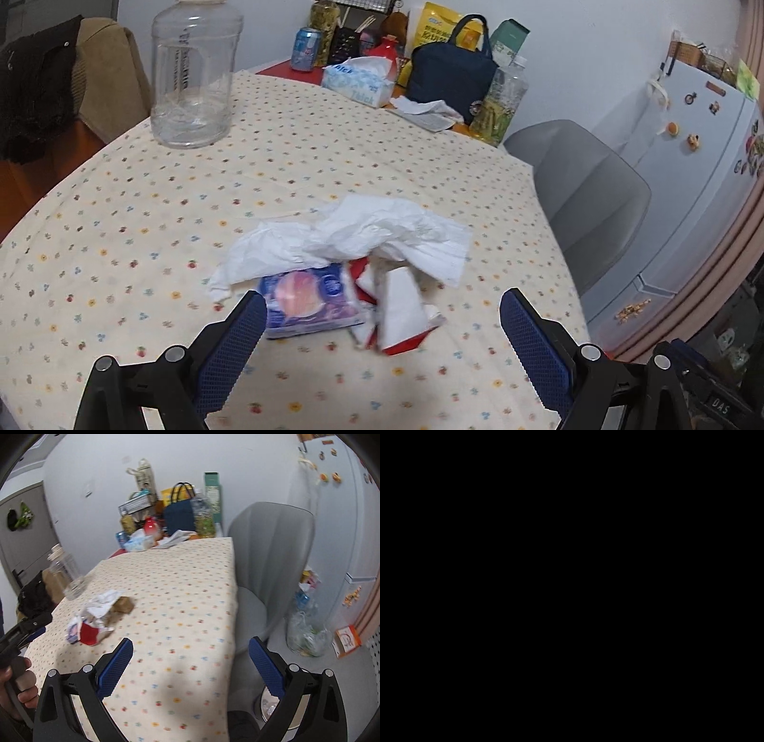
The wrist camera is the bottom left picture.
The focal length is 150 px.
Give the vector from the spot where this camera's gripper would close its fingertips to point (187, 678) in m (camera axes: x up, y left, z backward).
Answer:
(-0.077, 0.005, -0.050)

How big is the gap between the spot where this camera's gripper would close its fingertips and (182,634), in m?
0.116

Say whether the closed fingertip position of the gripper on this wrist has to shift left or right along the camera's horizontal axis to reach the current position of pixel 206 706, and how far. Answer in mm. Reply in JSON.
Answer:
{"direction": "right", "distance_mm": 19}

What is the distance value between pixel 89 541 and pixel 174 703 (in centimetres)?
159.6

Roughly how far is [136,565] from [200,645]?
42.5 cm

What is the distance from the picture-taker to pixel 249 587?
0.738 metres

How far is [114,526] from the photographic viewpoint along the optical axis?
3.418 ft

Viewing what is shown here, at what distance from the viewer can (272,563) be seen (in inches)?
21.29

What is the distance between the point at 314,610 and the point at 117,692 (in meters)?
1.186

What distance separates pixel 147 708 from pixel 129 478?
50.54 inches

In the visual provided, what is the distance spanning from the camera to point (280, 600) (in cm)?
44.8

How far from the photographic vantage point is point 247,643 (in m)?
0.507

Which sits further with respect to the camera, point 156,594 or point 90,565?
point 90,565

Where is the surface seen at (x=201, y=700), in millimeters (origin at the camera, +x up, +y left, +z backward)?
(-133, -15, -151)

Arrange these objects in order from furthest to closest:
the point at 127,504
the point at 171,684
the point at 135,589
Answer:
1. the point at 127,504
2. the point at 135,589
3. the point at 171,684

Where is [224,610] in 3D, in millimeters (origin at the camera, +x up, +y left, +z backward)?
(-25, -64, -270)

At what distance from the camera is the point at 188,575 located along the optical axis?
0.387 metres

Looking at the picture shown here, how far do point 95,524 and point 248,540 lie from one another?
1318 mm

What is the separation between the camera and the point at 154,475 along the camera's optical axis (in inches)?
29.40

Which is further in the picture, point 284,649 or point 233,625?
point 284,649

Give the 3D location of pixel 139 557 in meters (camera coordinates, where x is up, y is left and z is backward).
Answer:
(0.169, 0.219, -0.588)

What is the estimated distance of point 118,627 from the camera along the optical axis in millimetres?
283

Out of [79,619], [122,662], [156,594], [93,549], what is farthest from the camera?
[93,549]

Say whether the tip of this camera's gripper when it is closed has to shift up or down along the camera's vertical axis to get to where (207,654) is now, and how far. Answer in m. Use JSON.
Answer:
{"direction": "down", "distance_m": 0.050}

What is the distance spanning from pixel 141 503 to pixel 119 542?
0.315m

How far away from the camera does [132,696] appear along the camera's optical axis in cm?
16.4

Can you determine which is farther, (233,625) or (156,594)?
(156,594)
